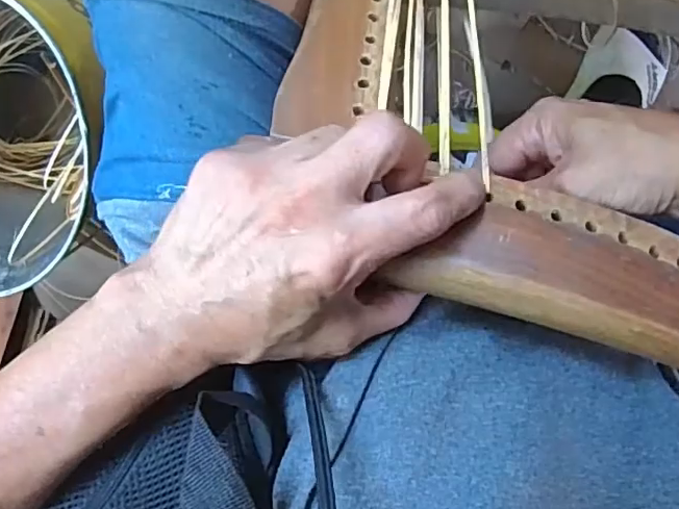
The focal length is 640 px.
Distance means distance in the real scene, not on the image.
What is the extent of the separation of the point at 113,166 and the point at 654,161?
0.306 metres

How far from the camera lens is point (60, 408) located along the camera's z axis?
0.247 metres

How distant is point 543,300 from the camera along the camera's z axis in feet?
0.851

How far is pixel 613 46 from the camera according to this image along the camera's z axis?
67.8 cm

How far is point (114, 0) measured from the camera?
0.300 m

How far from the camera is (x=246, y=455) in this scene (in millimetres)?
268

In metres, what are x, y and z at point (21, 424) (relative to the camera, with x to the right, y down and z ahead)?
(-0.138, 0.070, 0.244)

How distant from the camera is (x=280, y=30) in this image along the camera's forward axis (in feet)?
1.066

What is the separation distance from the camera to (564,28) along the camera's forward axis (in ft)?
2.373

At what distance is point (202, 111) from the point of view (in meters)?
0.323

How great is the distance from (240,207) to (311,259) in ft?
0.110

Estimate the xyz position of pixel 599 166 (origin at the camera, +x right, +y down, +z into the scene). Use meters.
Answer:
(0.118, -0.042, 0.273)

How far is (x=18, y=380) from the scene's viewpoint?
0.246 m

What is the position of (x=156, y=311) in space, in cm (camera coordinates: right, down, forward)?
(-7.4, 2.2, 25.2)
